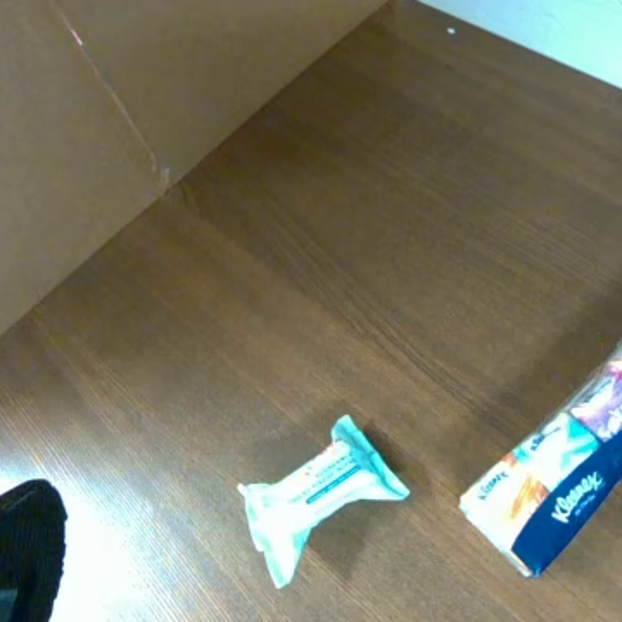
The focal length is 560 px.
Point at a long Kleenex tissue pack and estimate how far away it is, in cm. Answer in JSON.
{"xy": [533, 500], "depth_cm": 40.2}
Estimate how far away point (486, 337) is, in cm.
52.6
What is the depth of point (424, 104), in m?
0.670
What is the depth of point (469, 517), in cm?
41.2
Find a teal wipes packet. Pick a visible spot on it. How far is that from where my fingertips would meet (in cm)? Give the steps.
Where the fingertips would meet: pixel (372, 511), depth ~ 9.5 cm
Teal wipes packet: pixel (344, 476), depth ~ 43.7 cm
Forward = object depth - fingertip depth = 43.7 - 9.5 = 34.2 cm
Right of the fingertips ~ -2.5 cm
Down from the fingertips ~ 9.4 cm
Total distance = sqrt(forward**2 + right**2 + down**2) = sqrt(34.2**2 + (-2.5)**2 + 9.4**2) = 35.6 cm
